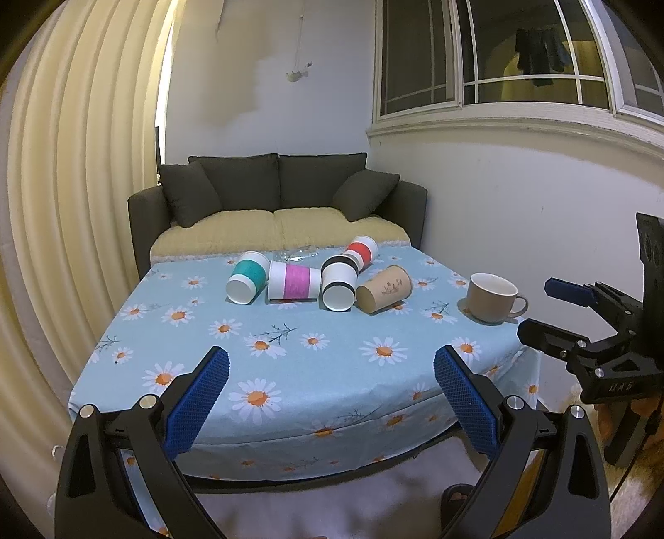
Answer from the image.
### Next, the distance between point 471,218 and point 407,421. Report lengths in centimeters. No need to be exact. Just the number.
83

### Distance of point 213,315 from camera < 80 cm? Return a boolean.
True

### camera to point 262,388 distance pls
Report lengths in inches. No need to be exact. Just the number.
11

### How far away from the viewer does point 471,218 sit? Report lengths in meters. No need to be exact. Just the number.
0.88

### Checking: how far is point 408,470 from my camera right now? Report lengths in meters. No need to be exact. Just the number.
0.51

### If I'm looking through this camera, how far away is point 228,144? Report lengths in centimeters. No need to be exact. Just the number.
136

